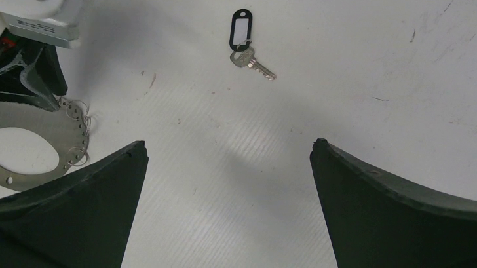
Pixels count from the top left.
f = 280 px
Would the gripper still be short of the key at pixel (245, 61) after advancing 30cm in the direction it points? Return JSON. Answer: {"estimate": false}
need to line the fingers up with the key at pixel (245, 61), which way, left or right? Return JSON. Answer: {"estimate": "right"}
